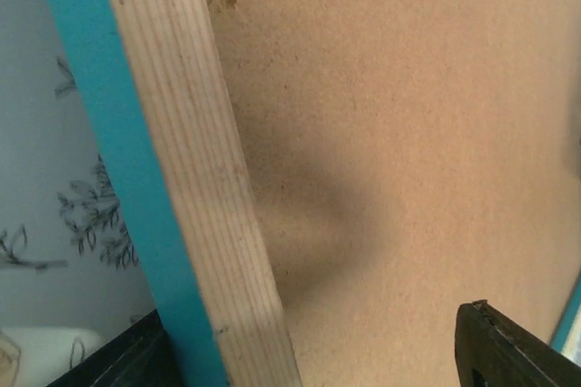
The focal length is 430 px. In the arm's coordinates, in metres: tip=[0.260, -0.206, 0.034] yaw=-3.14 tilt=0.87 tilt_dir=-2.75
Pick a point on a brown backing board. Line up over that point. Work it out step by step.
Brown backing board: pixel (401, 41)
Going straight down, the gripper lands at: (263, 298)
Error right in the picture ≈ 0.063 m
Error up in the picture ≈ 0.071 m
Picture right, in the arm's axes = (cos(yaw), sin(yaw)) = (cos(-3.14), sin(-3.14)) = (-1.000, -0.002)
Picture up, in the arm's axes = (-sin(yaw), cos(yaw)) = (0.002, -1.000)
Move = error right · picture right + error up · picture up = 0.063 · (-1.000, -0.002) + 0.071 · (0.002, -1.000) = (-0.063, -0.071) m
Target = tip + move = (0.260, -0.206) + (-0.063, -0.071) = (0.197, -0.277) m
Length of the move = √((-0.063)² + (-0.071)²) = 0.095 m
Lined up before the move (within 0.02 m)? 0.095 ≥ 0.02, so no
